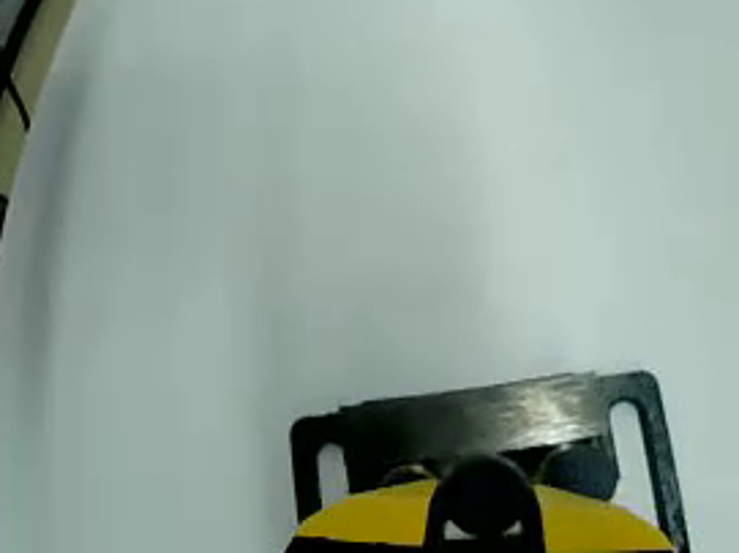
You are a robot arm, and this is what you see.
Measured from the camera, the spot at pixel (219,502) is 21.3 cm away.
Between the spot at pixel (268,467) and the spot at pixel (541,12), the one closer to the camera is the spot at pixel (268,467).
From the lens, the spot at pixel (385,385) is about 21.8 cm away.
The spot at pixel (639,172) is at a depth of 22.7 cm.
